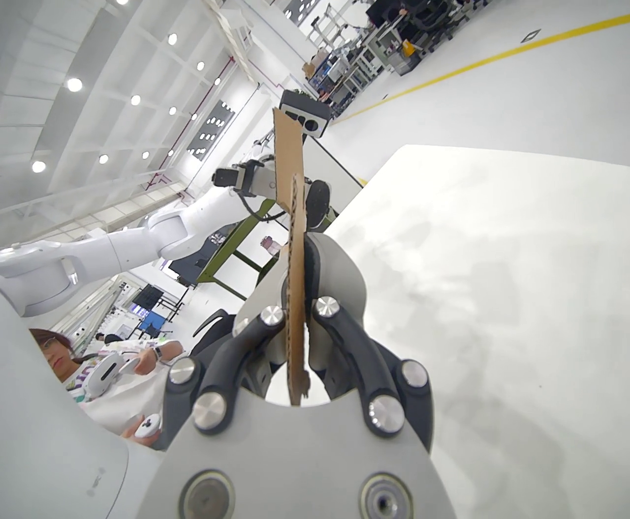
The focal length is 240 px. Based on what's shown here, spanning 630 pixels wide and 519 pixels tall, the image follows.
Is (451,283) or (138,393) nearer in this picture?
(451,283)

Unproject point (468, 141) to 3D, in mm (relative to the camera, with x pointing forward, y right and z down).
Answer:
(1198, 813, -567)

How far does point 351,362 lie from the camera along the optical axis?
0.067m

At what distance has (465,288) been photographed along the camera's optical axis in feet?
0.869

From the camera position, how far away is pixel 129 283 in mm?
5516

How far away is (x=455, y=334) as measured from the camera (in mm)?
245

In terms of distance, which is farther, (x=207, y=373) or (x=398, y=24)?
(x=398, y=24)

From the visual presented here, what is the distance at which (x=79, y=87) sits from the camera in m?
3.431

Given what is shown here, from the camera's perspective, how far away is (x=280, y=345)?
0.083 metres

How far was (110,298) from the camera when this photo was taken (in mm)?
5235

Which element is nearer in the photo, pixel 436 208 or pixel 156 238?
pixel 436 208

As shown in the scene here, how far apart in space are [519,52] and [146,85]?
5924 millimetres

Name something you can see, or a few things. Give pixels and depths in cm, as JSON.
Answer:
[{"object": "sheet", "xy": [295, 274], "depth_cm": 9.8}]

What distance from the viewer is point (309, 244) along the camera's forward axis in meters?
0.107

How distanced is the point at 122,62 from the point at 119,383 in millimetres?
5316

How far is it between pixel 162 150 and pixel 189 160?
2.790 feet

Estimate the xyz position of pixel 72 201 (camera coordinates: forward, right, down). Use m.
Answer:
(4.651, -5.220, -1.015)

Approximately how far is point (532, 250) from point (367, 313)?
0.728 ft
